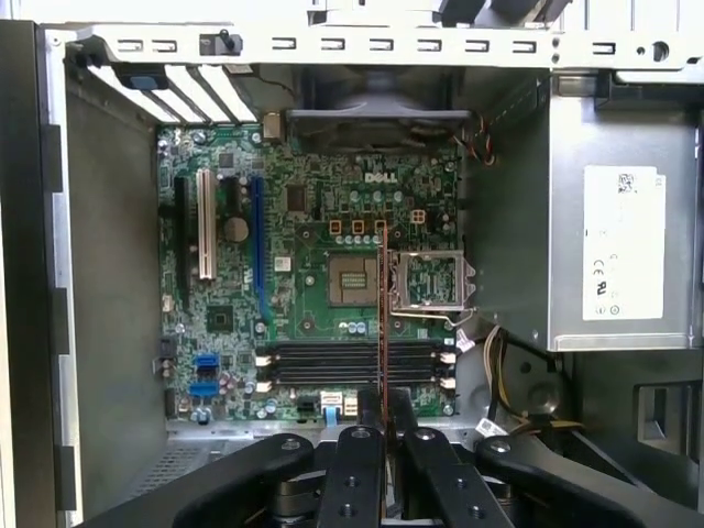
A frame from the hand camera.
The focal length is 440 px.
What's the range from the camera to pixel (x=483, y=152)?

300mm from the camera.

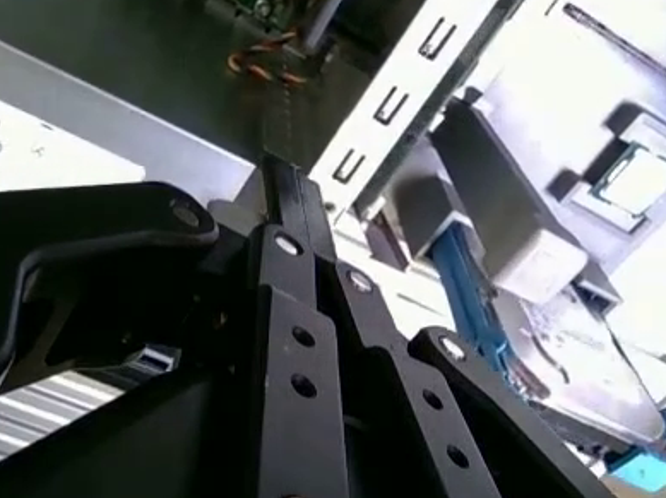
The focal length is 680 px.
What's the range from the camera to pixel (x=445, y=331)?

126mm from the camera.

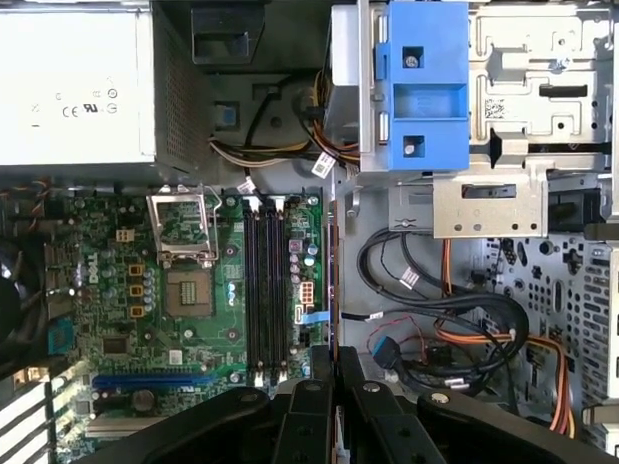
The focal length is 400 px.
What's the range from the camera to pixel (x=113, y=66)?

200mm from the camera.

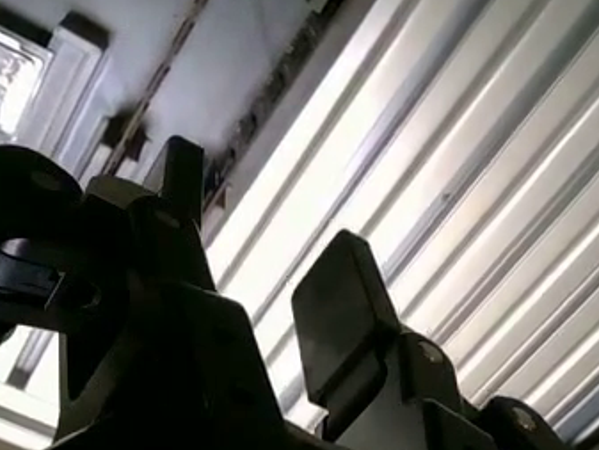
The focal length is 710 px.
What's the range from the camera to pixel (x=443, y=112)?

274mm from the camera.

